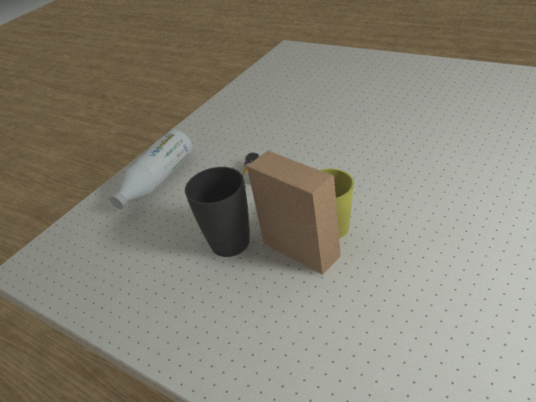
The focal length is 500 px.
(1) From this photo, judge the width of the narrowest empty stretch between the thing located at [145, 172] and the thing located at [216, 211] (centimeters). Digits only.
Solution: 17.3
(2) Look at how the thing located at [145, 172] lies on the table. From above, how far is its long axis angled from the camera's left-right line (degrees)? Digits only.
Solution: 62
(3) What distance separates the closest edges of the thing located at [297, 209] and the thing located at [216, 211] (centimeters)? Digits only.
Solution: 1.2
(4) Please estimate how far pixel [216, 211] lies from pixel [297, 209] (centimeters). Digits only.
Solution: 12.3
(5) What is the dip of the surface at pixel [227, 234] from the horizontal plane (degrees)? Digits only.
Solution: 83
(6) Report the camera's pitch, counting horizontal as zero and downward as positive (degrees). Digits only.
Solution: 39
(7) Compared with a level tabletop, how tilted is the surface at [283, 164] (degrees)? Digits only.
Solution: 0
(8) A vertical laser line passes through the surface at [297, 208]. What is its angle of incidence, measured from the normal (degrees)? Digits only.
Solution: 90
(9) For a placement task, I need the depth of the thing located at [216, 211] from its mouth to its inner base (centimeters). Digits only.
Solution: 11.9
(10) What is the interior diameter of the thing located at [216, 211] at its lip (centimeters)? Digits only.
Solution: 8.6
